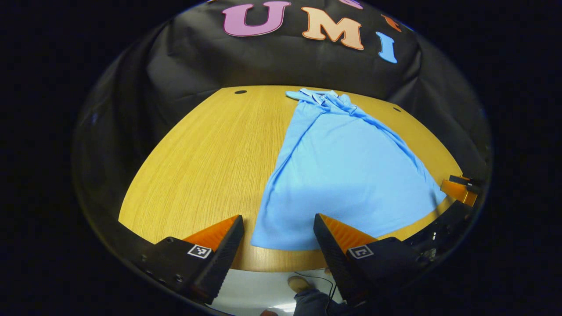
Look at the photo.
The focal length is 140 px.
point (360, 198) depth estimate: 0.167 m.
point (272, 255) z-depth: 0.115 m.
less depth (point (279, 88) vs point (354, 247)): Point (354, 247).
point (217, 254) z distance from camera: 0.067 m.
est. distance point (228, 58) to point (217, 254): 0.739 m.
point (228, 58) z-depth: 0.447 m.
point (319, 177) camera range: 0.196 m.
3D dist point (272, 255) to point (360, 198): 0.142 m.
